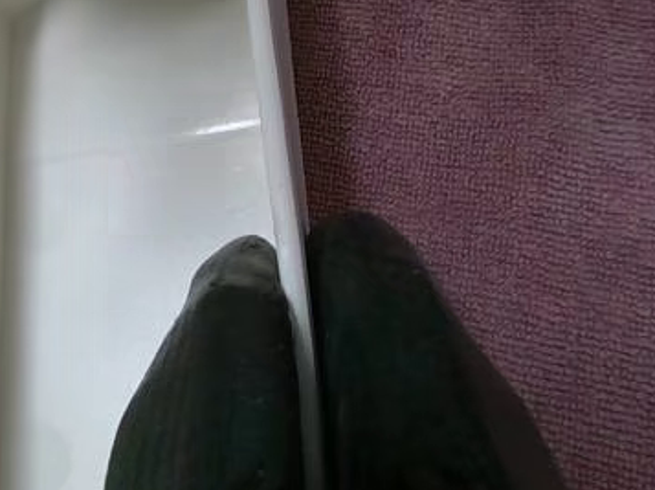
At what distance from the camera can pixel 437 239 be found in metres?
0.12

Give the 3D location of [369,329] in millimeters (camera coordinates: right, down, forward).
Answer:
(4, 8, 70)

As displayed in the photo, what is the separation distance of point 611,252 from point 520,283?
1.4cm

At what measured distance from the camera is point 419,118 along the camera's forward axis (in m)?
0.13

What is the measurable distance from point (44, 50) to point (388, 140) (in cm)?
7.8

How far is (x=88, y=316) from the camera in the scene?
13.2 centimetres

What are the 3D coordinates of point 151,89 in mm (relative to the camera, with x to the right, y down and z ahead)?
(-35, -31, 141)

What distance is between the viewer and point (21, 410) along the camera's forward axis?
12.9 centimetres

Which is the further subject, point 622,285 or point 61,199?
point 61,199

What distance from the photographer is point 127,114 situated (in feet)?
0.46

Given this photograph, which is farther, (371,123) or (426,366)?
(371,123)

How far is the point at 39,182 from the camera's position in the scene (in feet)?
0.46

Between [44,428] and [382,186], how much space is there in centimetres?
7.3

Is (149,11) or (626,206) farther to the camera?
(149,11)

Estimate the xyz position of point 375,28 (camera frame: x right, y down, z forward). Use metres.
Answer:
(0.008, -0.039, 0.131)

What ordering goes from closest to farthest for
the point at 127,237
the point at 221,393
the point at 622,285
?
the point at 221,393 < the point at 622,285 < the point at 127,237

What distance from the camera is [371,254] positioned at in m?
0.08

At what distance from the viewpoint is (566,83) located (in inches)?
4.85

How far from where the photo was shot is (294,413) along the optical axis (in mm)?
67

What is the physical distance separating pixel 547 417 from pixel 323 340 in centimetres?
5.2

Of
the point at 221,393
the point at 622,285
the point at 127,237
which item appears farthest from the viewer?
the point at 127,237

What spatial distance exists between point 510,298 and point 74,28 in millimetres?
102

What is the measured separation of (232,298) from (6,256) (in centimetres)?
8.2
